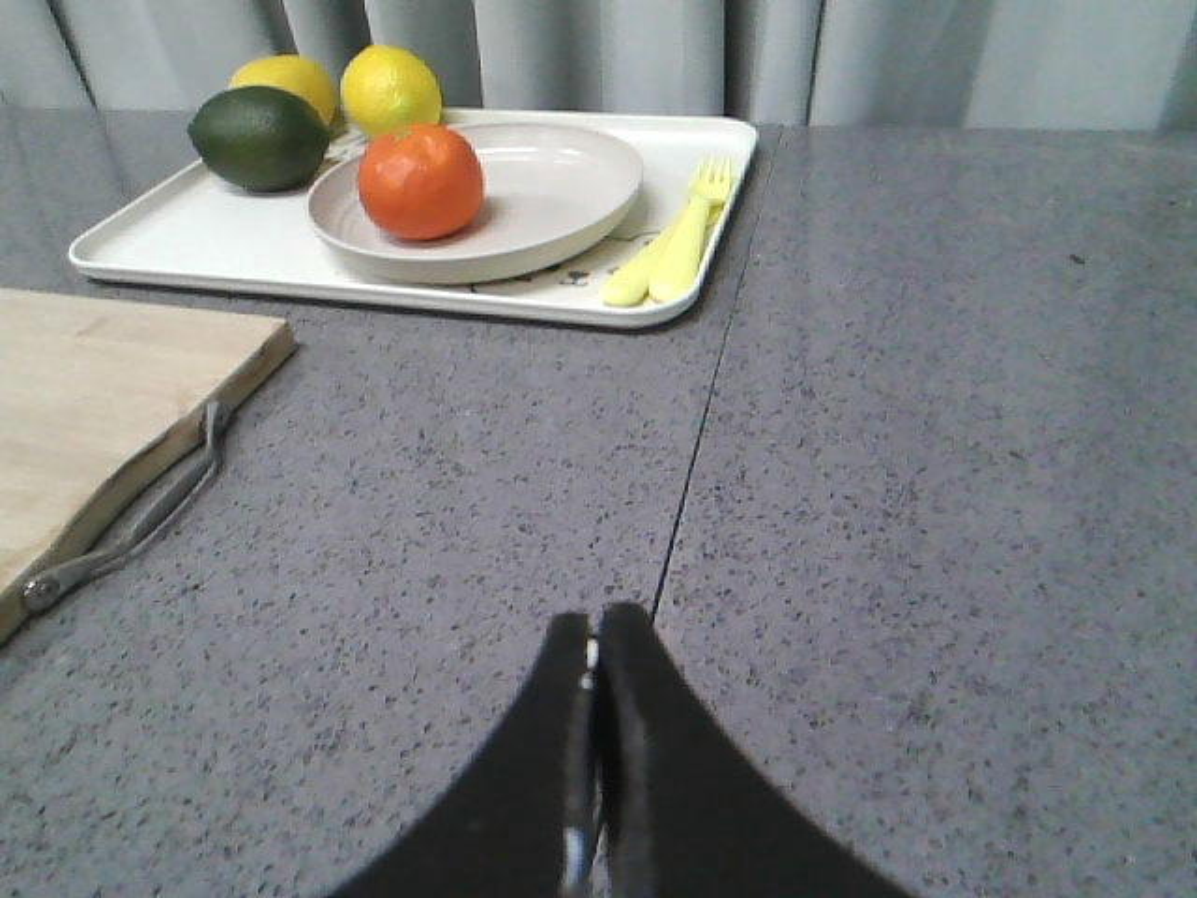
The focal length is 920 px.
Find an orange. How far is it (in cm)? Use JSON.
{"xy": [421, 188], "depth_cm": 50.7}
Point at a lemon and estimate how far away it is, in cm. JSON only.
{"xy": [388, 85], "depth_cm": 62.9}
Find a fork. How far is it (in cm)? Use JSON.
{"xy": [676, 272], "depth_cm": 47.9}
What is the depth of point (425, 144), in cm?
51.2
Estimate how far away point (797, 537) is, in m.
0.336
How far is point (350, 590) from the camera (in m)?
0.329
